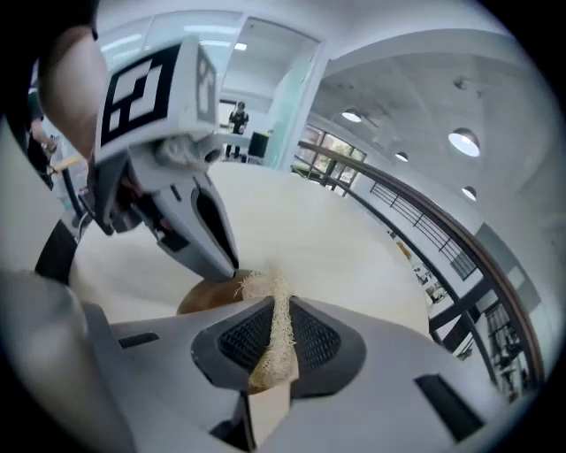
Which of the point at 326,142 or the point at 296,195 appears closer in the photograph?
the point at 296,195

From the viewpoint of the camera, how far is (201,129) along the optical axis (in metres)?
0.090

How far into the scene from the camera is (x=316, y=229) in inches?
13.73

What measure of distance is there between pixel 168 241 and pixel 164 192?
4.2 cm

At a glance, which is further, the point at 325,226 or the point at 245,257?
the point at 325,226

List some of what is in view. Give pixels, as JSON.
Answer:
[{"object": "loofah scrubber", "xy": [279, 333]}]

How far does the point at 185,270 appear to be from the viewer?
173mm

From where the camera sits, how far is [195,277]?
0.170 metres

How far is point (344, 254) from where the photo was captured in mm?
300

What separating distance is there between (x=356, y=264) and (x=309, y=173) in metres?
5.559

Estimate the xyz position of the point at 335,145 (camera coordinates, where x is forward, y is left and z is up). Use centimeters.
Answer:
(459.8, -210.4, 334.1)

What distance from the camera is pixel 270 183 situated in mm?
533

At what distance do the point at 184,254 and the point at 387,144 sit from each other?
531.8 cm

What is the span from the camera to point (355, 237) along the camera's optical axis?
0.383 m

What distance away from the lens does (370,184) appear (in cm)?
609.2

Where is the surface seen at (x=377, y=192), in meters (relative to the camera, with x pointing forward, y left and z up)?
(6.080, -5.019, 1.947)

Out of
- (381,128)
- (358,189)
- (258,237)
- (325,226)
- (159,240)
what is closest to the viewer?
(159,240)

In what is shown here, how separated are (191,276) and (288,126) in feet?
6.247
